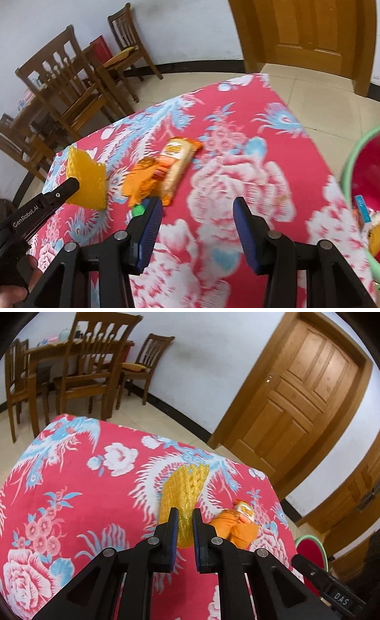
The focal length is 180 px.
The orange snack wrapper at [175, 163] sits 22 cm from the camera.
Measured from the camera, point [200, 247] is 16 cm away.
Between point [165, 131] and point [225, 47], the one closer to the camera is point [165, 131].
